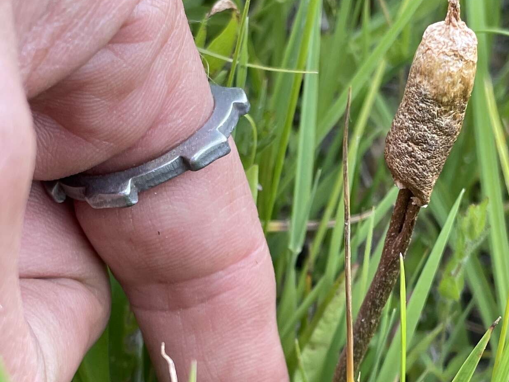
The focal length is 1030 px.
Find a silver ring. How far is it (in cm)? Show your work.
Position in the image: (162, 164)
Opposite edges: (57, 202), (248, 109)
Size in the image = √((248 - 57)² + (202 - 109)²) = 212 px
True size ≈ 2.5 cm
Distance = focal length · true size / size in the image = 1030 · 2.5 / 212 = 12.1 cm
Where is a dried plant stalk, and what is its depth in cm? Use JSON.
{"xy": [417, 183], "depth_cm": 8.9}
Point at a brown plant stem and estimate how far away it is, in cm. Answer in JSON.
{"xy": [361, 346], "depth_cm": 10.3}
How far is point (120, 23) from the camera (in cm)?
10.7
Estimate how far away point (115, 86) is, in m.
0.111
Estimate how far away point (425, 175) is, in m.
0.088
